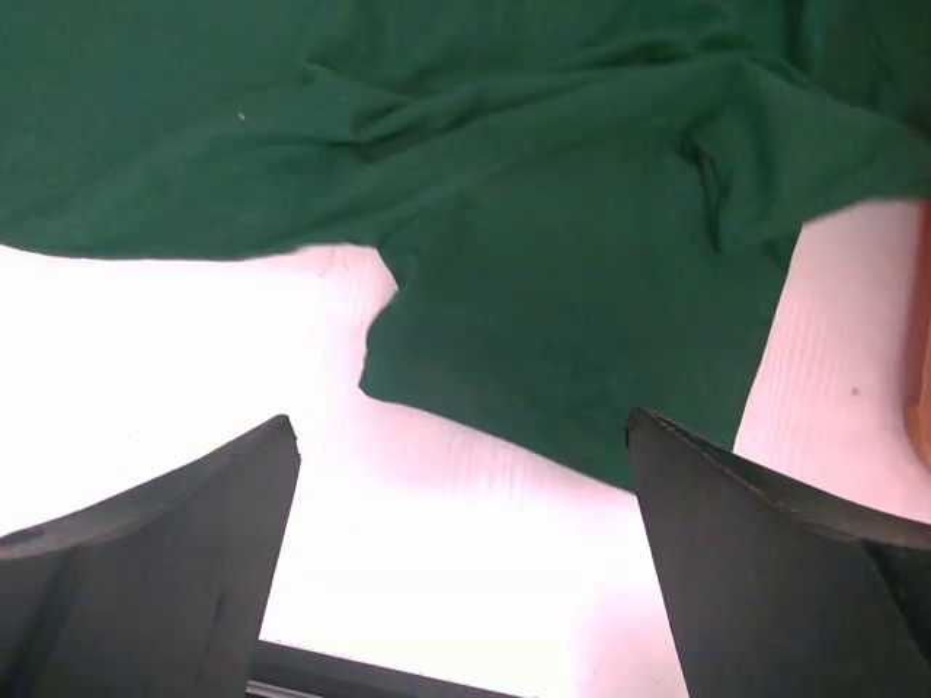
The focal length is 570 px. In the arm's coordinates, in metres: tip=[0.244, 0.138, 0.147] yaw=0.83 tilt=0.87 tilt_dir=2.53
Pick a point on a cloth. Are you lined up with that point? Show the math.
Cloth: at (584, 182)
Spot straight below the gripper: (505, 386)
Offset right in the picture: about 0.039 m
Offset up in the picture: about 0.101 m
Picture right, in the arm's axes = (cos(yaw), sin(yaw)) = (cos(0.83), sin(0.83)) = (0.675, 0.738)
Picture up, in the arm's axes = (-sin(yaw), cos(yaw)) = (-0.738, 0.675)
Move = offset right * picture right + offset up * picture up = 0.039 * (0.675, 0.738) + 0.101 * (-0.738, 0.675) = (-0.048, 0.097) m
Goal = tip + move = (0.244, 0.138) + (-0.048, 0.097) = (0.196, 0.235) m
Length of the move = sqrt((-0.048)^2 + 0.097^2) = 0.108 m
Lined up (within 0.02 m)? 0.108 >= 0.02, so no
